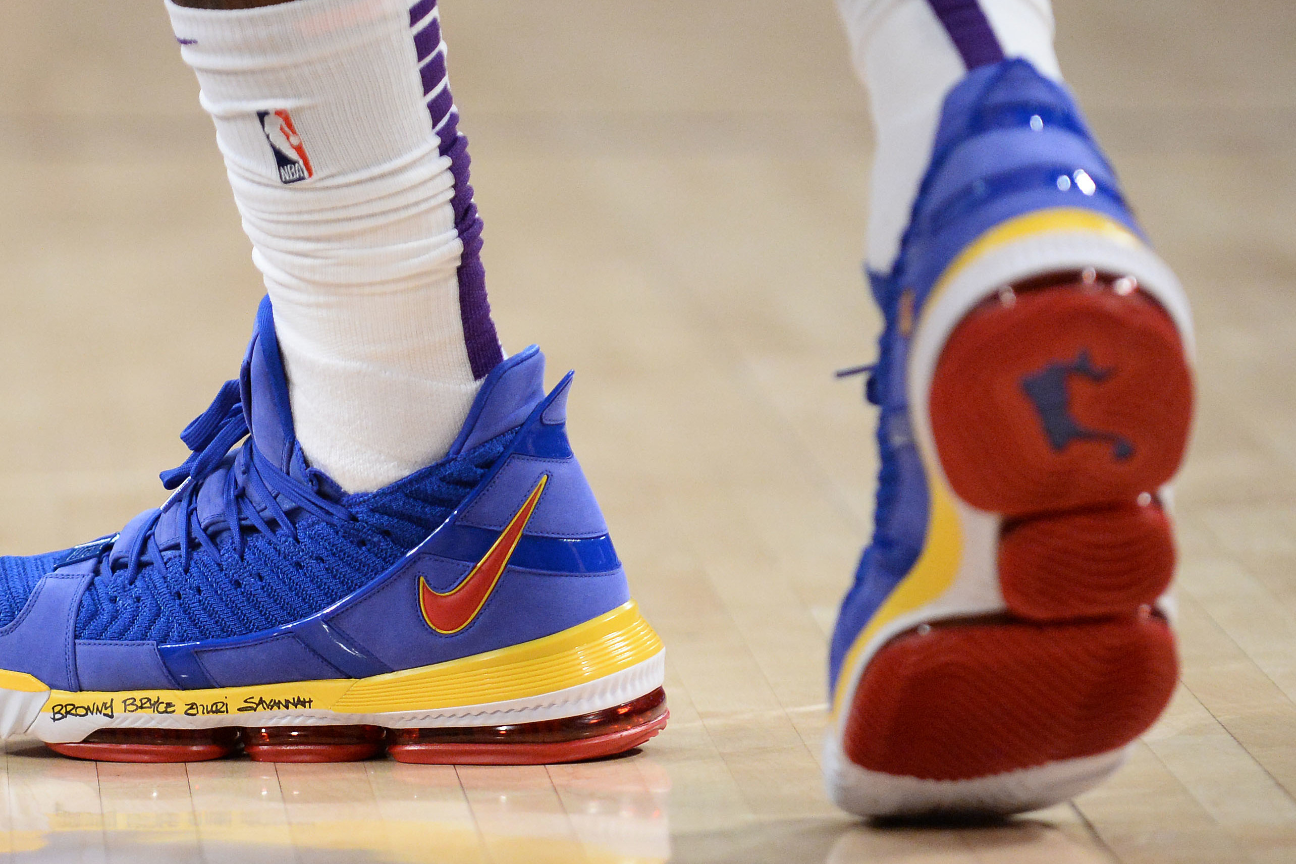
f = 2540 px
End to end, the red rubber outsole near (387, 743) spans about 27 cm.
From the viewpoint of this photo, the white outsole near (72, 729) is 112 cm away.
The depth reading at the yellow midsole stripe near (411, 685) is 111 cm.
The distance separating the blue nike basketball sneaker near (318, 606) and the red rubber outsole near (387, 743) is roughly 7 cm.
